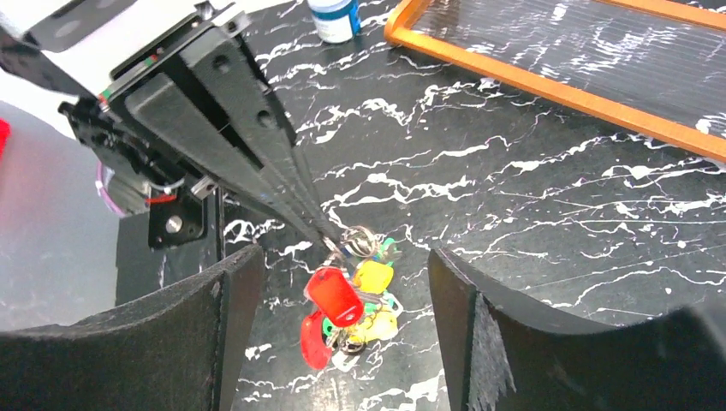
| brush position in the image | not in frame |
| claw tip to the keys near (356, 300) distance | 6.8 centimeters |
